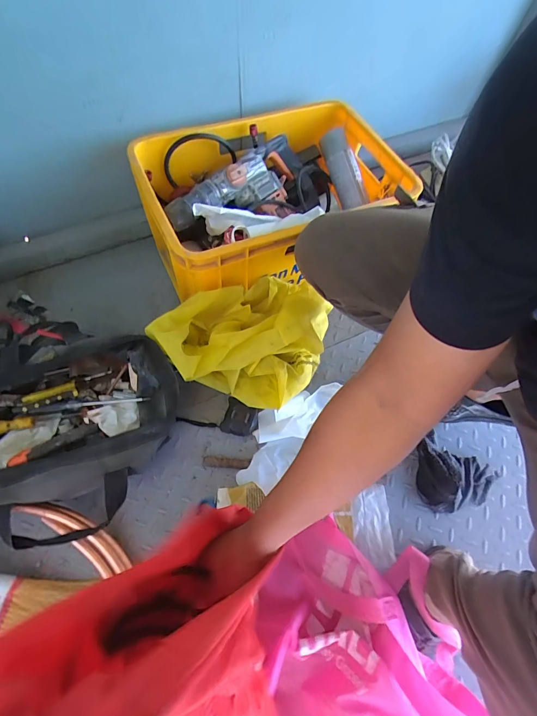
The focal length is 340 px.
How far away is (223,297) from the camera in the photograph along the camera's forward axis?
628mm

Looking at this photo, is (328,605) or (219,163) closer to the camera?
(328,605)

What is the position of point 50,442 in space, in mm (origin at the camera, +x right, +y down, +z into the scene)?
(-347, 134, 545)

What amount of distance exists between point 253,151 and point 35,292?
57.7 cm

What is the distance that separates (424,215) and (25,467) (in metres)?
0.70

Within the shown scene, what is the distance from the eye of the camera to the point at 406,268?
0.51m

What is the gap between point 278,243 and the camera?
597mm

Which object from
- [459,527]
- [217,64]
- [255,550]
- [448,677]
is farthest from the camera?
[217,64]

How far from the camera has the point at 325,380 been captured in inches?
28.99

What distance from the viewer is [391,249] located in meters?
0.51

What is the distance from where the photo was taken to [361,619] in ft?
1.61

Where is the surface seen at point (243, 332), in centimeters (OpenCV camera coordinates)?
(-4.3, -4.4, 59.5)

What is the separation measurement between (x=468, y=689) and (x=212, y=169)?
1044 millimetres

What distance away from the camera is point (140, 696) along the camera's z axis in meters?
0.19

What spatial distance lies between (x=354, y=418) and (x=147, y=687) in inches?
10.08

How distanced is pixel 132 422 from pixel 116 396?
0.211 feet

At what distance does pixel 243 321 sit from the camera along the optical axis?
25.74 inches

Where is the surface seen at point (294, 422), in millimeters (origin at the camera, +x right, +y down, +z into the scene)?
(50, 125, 664)

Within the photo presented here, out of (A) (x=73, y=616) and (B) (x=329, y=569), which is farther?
(B) (x=329, y=569)

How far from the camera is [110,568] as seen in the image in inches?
21.02

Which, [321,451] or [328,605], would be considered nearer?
[321,451]

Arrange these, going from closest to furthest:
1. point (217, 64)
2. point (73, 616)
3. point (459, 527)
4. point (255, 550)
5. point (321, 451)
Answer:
point (73, 616), point (321, 451), point (255, 550), point (459, 527), point (217, 64)

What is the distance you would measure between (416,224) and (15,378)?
2.212 ft
